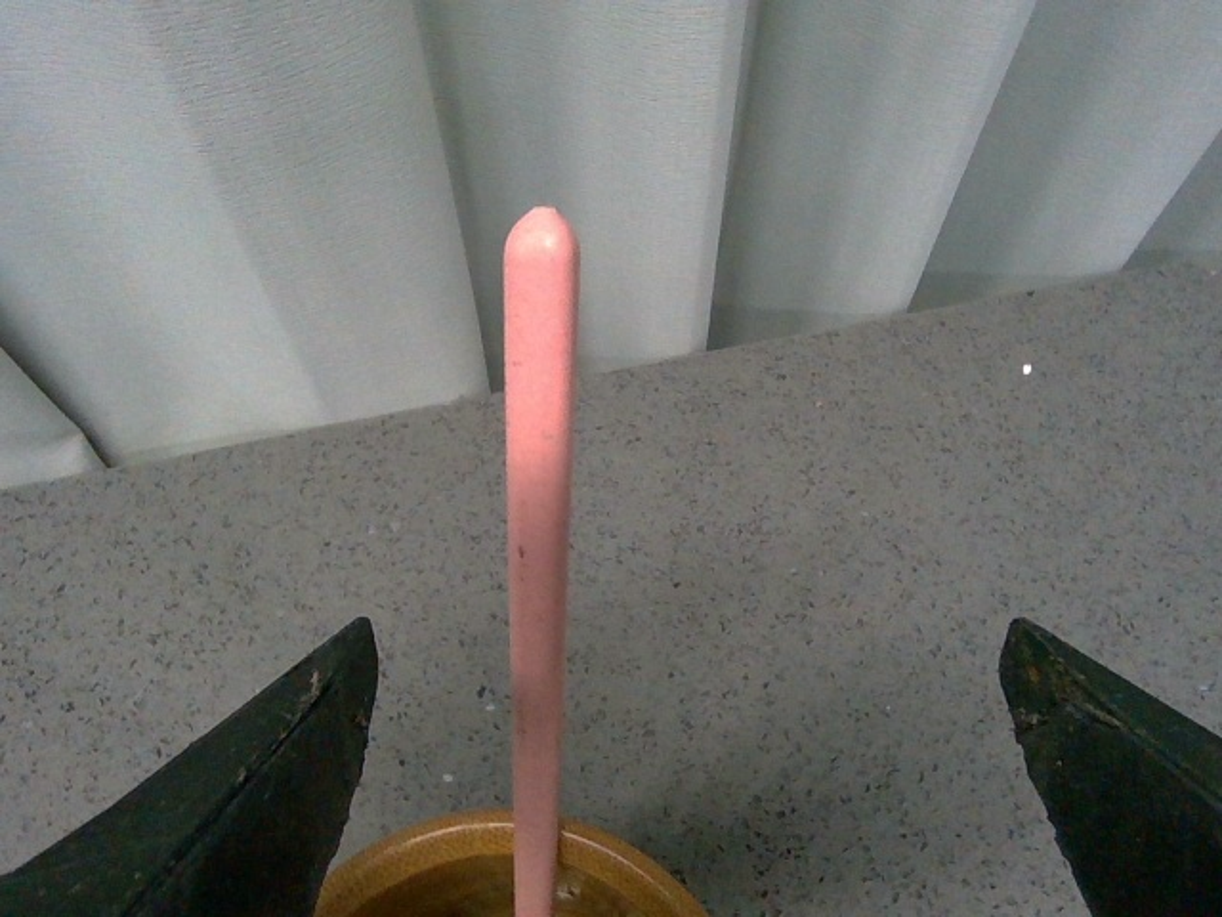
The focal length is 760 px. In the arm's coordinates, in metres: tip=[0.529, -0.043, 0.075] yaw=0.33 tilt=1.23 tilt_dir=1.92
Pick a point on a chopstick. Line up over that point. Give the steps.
Chopstick: at (539, 537)
Going straight down, the gripper lands at: (659, 901)
Gap right in the image ≈ -0.016 m
Gap up in the image ≈ 0.005 m
Image right, in the arm's axes = (cos(yaw), sin(yaw)) = (cos(0.33), sin(0.33)) = (0.946, 0.324)
Image up, in the arm's axes = (-sin(yaw), cos(yaw)) = (-0.324, 0.946)
Move = gap right × image right + gap up × image up = -0.016 × (0.946, 0.324) + 0.005 × (-0.324, 0.946) = (-0.017, 0.000) m
New position = tip + move = (0.529, -0.043) + (-0.017, 0.000) = (0.512, -0.043) m
Length of the move = √((-0.017)² + 0.000²) = 0.017 m
Lined up before the move (within 0.02 m)? 0.017 < 0.02, so yes
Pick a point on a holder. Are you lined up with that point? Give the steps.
Holder: at (480, 877)
Going straight down, the gripper lands at: (659, 901)
Gap right in the image ≈ -0.032 m
Gap up in the image ≈ -0.019 m, ignoring height (the point only appears above the landing spot because of the viewpoint)
Image right, in the arm's axes = (cos(yaw), sin(yaw)) = (cos(0.33), sin(0.33)) = (0.946, 0.324)
Image up, in the arm's axes = (-sin(yaw), cos(yaw)) = (-0.324, 0.946)
Move = gap right × image right + gap up × image up = -0.032 × (0.946, 0.324) + (-0.019) × (-0.324, 0.946) = (-0.024, -0.028) m
New position = tip + move = (0.529, -0.043) + (-0.024, -0.028) = (0.505, -0.071) m
Length of the move = √((-0.024)² + (-0.028)²) = 0.037 m
Lined up (within 0.02 m)? 0.037 ≥ 0.02, so no
